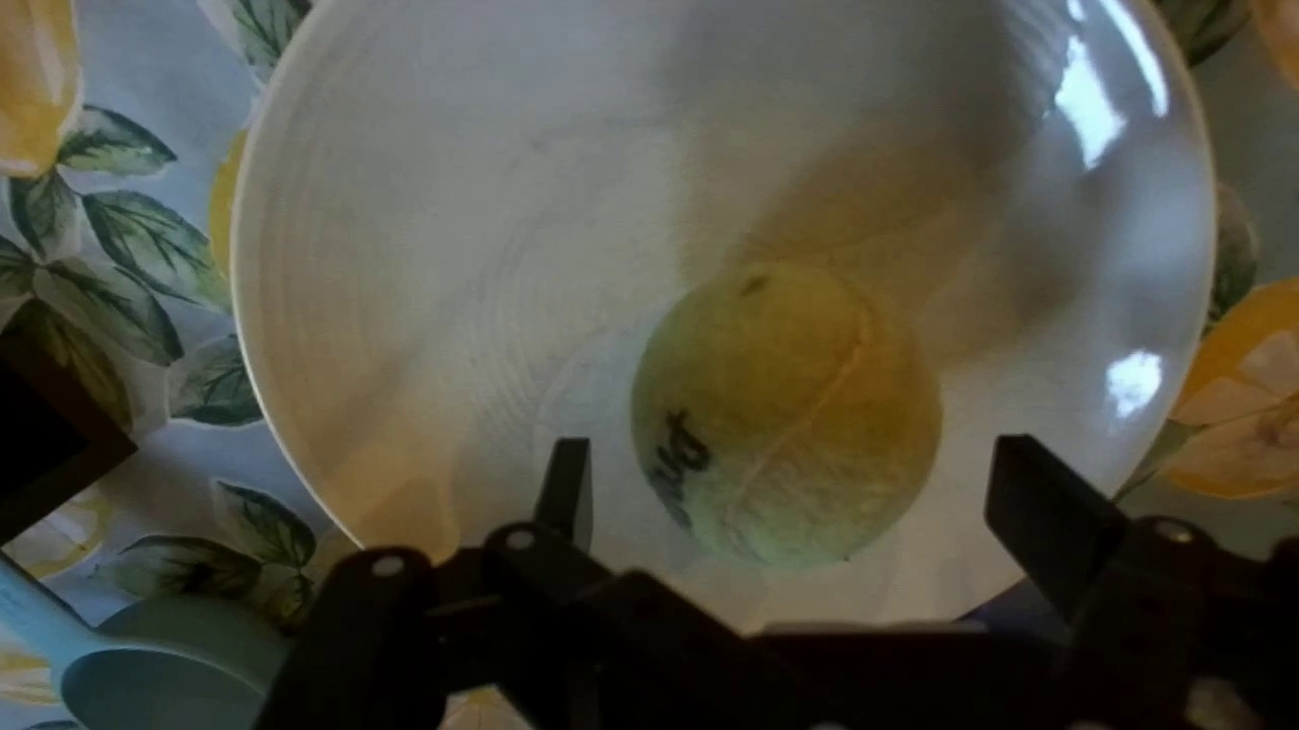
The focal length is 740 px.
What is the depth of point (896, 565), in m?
0.219
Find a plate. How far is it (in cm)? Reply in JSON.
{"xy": [326, 264], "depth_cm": 16.9}
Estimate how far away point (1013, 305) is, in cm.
18.2
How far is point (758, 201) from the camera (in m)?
0.174
